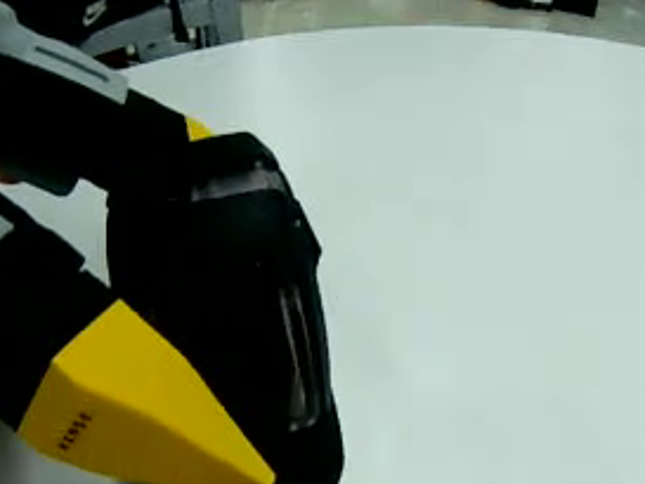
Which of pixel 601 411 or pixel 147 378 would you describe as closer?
pixel 147 378

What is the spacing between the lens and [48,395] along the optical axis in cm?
6.8

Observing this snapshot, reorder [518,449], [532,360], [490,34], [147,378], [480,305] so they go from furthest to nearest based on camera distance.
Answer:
[490,34] → [480,305] → [532,360] → [518,449] → [147,378]

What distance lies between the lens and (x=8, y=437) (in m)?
0.15

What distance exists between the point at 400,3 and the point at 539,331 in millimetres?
4134

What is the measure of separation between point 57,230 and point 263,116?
15.0cm

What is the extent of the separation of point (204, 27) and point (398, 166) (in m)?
0.78

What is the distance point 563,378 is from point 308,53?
1.183 feet

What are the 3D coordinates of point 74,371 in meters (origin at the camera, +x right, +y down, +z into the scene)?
(-0.038, 0.018, 0.068)

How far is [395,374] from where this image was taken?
0.17m

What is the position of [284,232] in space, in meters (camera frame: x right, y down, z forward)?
(-0.007, -0.002, 0.100)

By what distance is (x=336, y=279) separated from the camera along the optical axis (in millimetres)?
202

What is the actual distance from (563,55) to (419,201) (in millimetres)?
365

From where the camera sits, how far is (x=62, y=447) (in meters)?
0.07

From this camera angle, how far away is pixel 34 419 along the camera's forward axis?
7.0 centimetres

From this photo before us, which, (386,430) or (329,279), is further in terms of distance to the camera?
(329,279)

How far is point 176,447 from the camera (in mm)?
78

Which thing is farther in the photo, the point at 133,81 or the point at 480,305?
the point at 133,81

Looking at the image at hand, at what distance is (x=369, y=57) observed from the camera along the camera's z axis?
0.42m

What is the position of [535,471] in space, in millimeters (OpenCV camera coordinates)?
(68, 68, 134)

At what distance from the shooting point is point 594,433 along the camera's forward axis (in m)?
0.14

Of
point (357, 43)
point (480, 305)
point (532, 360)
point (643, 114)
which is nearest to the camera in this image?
point (532, 360)

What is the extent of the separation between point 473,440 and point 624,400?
0.212ft
